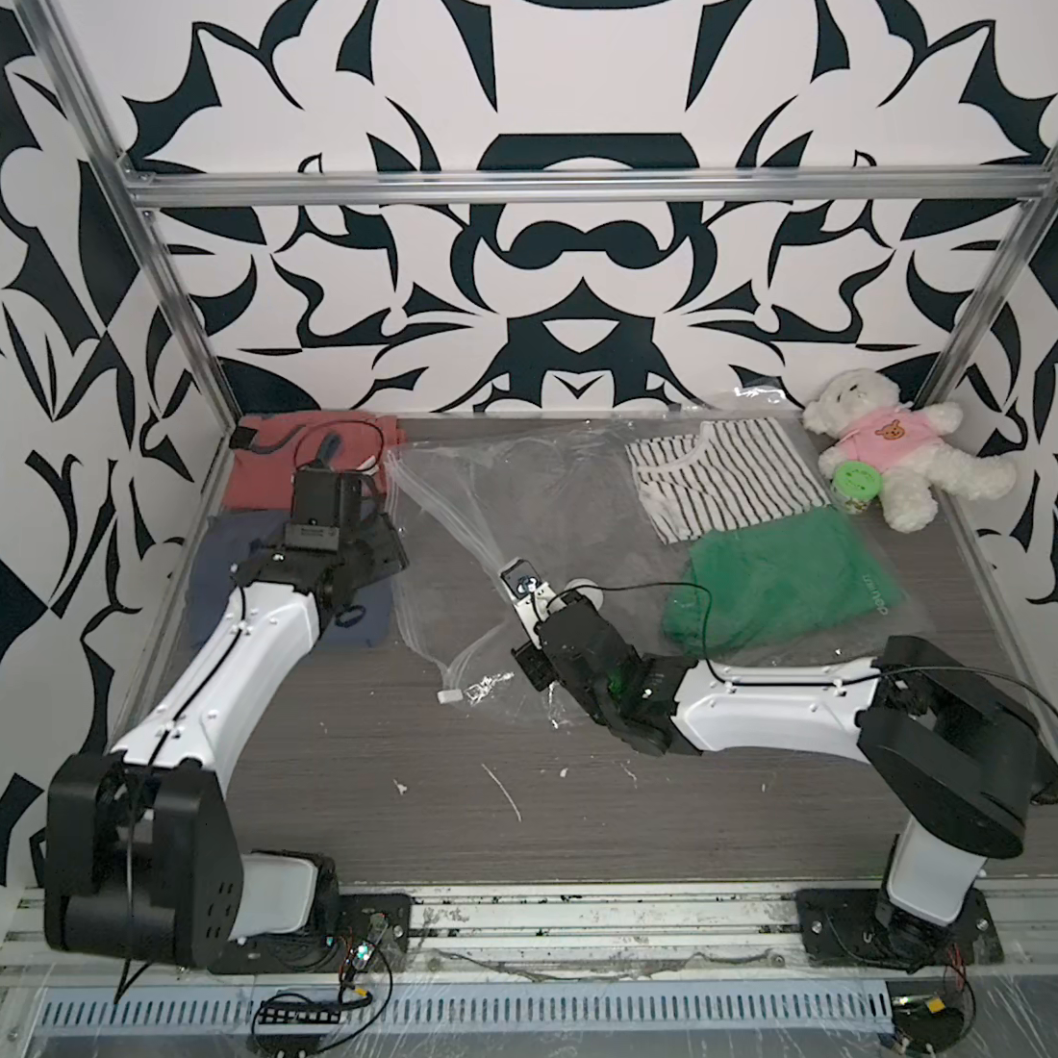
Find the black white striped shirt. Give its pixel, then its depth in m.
(719, 476), 1.128 m
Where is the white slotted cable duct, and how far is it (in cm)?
(761, 1004), 71.9 cm
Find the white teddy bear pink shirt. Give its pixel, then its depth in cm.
(870, 422), 111.7 cm
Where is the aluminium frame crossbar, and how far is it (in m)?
(1020, 180), 0.937 m
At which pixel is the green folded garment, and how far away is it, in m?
(812, 575), 1.007 m
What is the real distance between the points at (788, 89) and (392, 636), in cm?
83.1
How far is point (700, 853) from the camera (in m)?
0.809
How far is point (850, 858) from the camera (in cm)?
80.7
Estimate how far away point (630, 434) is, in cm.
119.0
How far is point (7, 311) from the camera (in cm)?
75.2
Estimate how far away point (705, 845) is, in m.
0.813
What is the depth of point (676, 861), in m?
0.805
